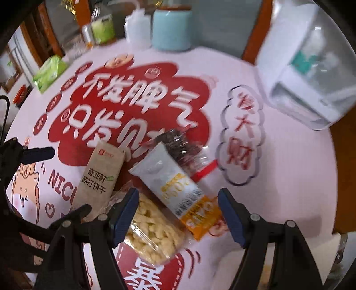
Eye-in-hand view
The range from the camera to the brown cracker packet seen at [100, 176] is 15.6 cm.
The distance between the lens and the point at [121, 118] is 20.4 cm.
In camera coordinates, the point at [108, 199] has a depth of 14.6 cm.
Along the camera's viewing axis, the point at [228, 113] is 21.8 cm out.
Looking through the camera, the point at [287, 189] is about 17.7 cm away.
